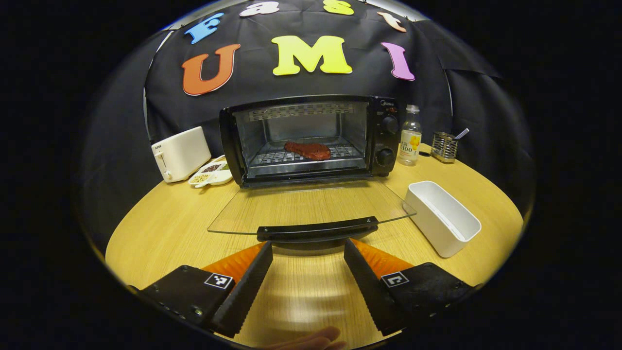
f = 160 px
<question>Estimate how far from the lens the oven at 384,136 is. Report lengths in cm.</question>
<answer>25 centimetres</answer>
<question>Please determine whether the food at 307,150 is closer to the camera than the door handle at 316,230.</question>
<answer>no</answer>
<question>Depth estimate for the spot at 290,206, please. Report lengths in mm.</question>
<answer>252 millimetres</answer>
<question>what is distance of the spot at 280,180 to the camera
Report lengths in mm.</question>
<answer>290 millimetres</answer>
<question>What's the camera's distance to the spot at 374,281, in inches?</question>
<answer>3 inches</answer>
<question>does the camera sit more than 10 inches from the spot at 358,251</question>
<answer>no</answer>
